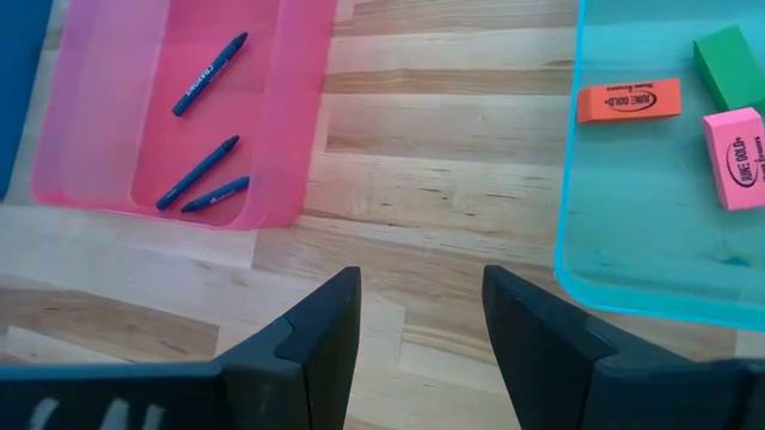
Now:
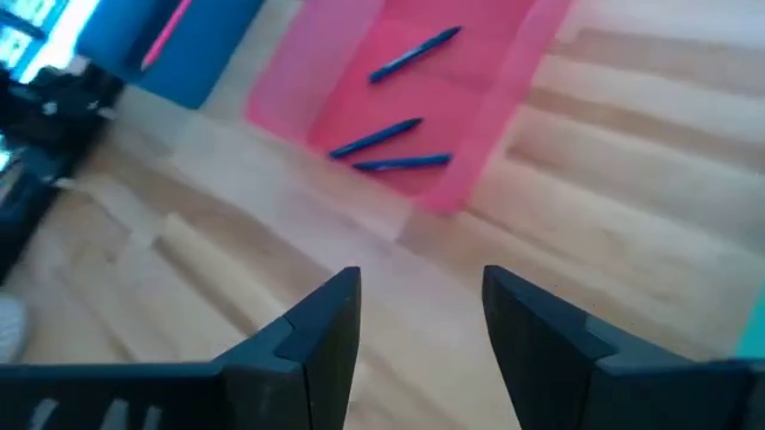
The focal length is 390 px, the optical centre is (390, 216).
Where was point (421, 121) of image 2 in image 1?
[238, 139]
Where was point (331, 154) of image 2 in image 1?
[158, 205]
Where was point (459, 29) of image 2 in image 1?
[246, 34]
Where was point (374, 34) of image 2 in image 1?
[166, 63]
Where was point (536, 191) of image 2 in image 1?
[361, 174]
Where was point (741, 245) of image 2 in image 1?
[538, 164]
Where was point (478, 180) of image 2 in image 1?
[308, 181]
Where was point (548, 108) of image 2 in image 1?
[348, 89]
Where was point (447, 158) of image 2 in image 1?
hidden
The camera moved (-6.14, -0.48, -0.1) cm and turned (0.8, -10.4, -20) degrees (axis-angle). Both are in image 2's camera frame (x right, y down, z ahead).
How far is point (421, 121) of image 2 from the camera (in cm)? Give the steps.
In image 1: (238, 139)
Lens distortion: small
With the camera's turn undone = (238, 139) rotated by (-0.8, 10.4, 20) degrees = (346, 115)
Parallax in x = 346 - 421 = -75 px
Pixels from centre = 346 - 390 = -44 px
Depth = (focal length · move right - pixels from centre · move ahead) / parallax = (390 · (-6.14) - (-44) · (-0.1)) / (-75) = (-2394.6 - 4.4) / (-75) = -2399 / (-75) = 32.0 cm
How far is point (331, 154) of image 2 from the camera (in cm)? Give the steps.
In image 1: (158, 205)
Lens distortion: small
With the camera's turn undone = (158, 205) rotated by (-0.8, 10.4, 20) degrees = (259, 150)
Parallax in x = 259 - 331 = -72 px
Pixels from centre = 259 - 390 = -131 px
Depth = (focal length · move right - pixels from centre · move ahead) / parallax = (390 · (-6.14) - (-131) · (-0.1)) / (-72) = (-2394.6 - 13.1) / (-72) = -2407.7 / (-72) = 33.4 cm
